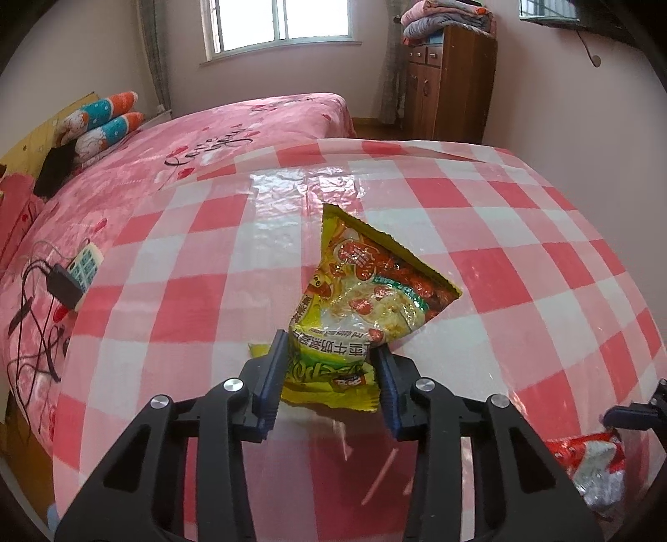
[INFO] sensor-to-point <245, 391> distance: 75 mm.
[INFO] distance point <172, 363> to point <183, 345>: 14 mm.
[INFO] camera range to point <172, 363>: 130 mm.
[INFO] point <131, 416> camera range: 103 mm.
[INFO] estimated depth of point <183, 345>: 139 mm.
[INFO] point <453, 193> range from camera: 235 mm.
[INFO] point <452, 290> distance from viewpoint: 113 mm.
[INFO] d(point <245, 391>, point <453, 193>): 255 mm.
